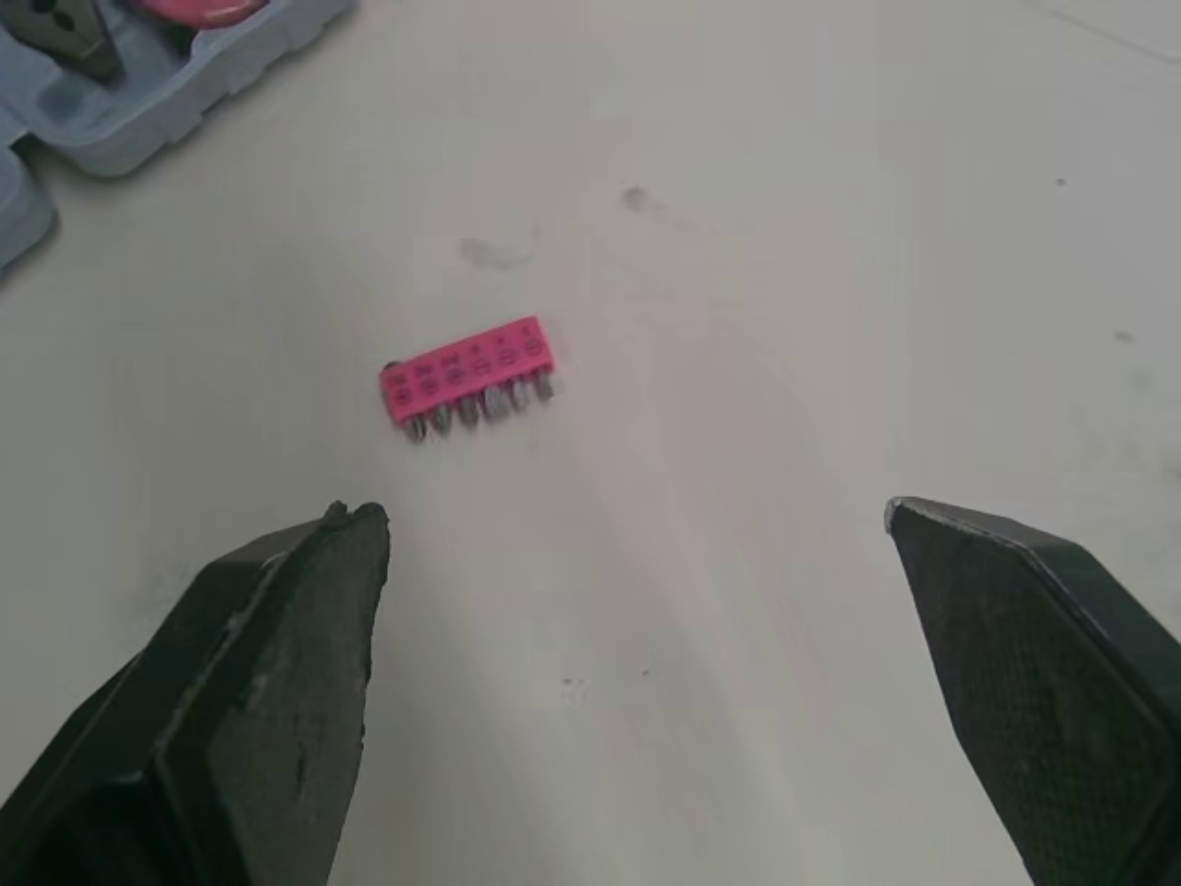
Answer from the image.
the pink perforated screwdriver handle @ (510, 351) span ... 4.6 cm
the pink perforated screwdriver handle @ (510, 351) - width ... 1.5 cm
